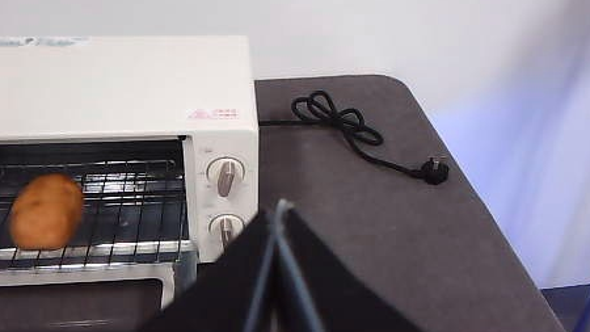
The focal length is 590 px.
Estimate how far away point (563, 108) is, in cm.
121.2
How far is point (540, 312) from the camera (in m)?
0.654
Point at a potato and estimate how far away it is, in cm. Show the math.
Location: (47, 211)
Edges: (11, 211), (81, 211)
Size in pixels = 81 − 11 = 70 px
Physical size ≈ 6.5 cm
Distance = focal length × physical size / size in pixels = 590 × 6.5 / 70 = 54.8 cm
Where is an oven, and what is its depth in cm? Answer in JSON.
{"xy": [74, 75], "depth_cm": 63.7}
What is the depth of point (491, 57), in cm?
111.5
